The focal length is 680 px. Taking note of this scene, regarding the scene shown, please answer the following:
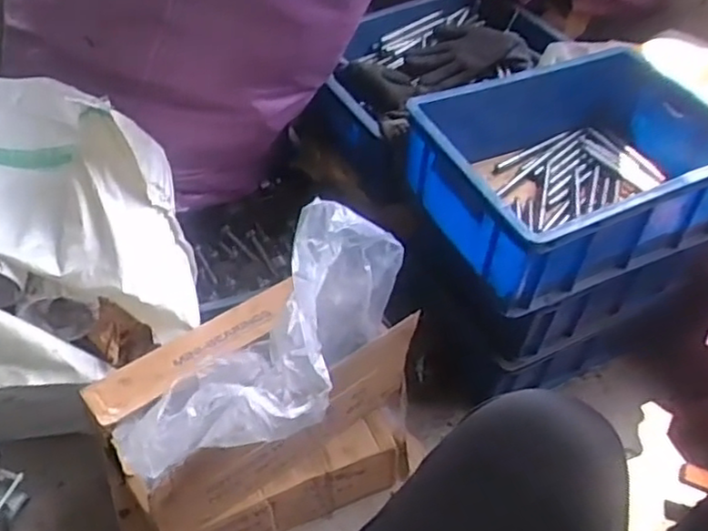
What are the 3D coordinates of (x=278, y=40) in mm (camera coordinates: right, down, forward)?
(-96, -284, 873)

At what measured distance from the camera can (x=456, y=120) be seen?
96.1cm

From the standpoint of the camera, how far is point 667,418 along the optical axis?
1108 millimetres

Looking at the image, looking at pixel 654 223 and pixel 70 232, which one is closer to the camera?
pixel 70 232

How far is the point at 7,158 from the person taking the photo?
2.740 ft

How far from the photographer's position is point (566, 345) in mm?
1068

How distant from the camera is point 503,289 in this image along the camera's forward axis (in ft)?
2.834

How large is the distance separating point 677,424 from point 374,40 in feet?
2.736

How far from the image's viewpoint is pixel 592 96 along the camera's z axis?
1.093 metres

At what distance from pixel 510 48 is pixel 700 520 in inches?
30.30

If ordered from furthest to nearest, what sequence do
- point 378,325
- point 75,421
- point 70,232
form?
point 75,421 > point 378,325 > point 70,232

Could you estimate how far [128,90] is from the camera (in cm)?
93.4

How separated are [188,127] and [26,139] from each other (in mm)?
220

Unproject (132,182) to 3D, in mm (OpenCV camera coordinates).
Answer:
(-257, -96, 792)

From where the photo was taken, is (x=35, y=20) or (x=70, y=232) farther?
(x=35, y=20)

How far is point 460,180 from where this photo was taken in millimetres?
854

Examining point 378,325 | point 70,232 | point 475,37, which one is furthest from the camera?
point 475,37

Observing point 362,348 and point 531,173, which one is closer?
point 362,348

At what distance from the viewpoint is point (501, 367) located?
3.385 feet

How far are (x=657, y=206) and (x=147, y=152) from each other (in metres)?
0.684

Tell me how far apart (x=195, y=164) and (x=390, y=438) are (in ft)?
1.626

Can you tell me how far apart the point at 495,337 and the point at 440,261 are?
0.448 ft

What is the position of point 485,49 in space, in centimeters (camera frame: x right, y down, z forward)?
(22.2, -36.4, 117.2)
